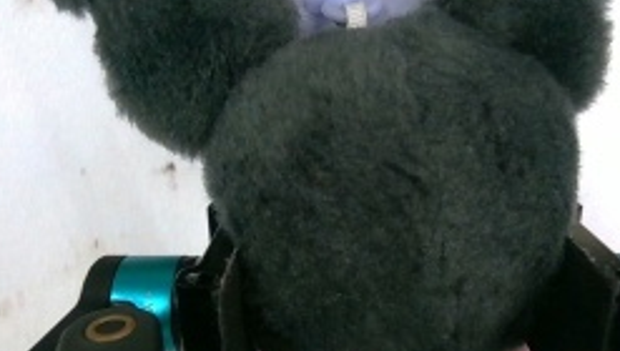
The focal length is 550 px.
* **farther item, the point at 151,114 vs the point at 611,164:** the point at 611,164
* **the point at 126,214 z distance from camera:** 10.3 inches
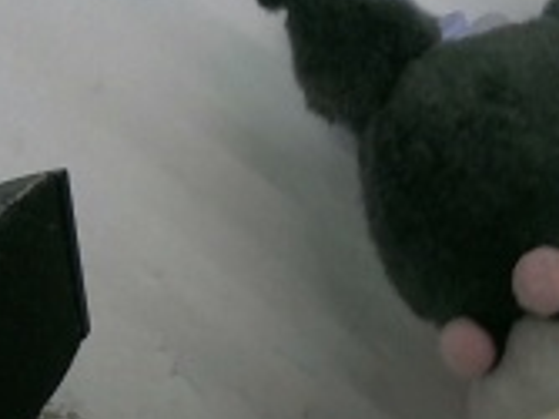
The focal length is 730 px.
* **farther item, the point at 413,276 vs the point at 423,417:** the point at 423,417
* **the point at 433,343 z distance from camera:** 6.0 inches
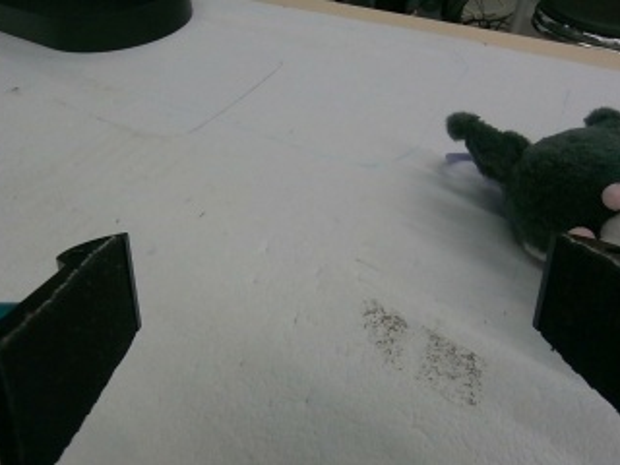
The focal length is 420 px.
* **farther item, the plush toy at 574,177 vs the point at 51,357:** the plush toy at 574,177
* **the point at 171,407 z distance from camera:** 5.9 inches
